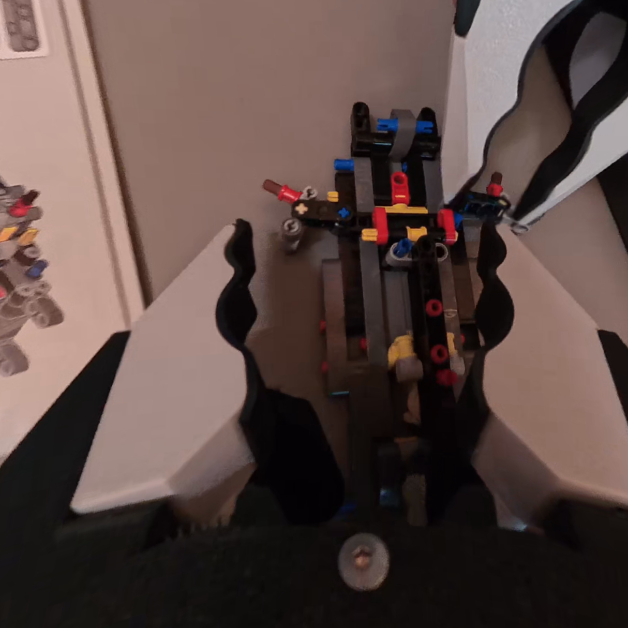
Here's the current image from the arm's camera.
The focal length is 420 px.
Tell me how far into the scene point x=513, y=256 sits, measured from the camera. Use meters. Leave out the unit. 0.106
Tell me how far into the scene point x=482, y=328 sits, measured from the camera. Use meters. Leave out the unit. 0.106
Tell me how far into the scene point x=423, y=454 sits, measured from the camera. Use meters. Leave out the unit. 0.146
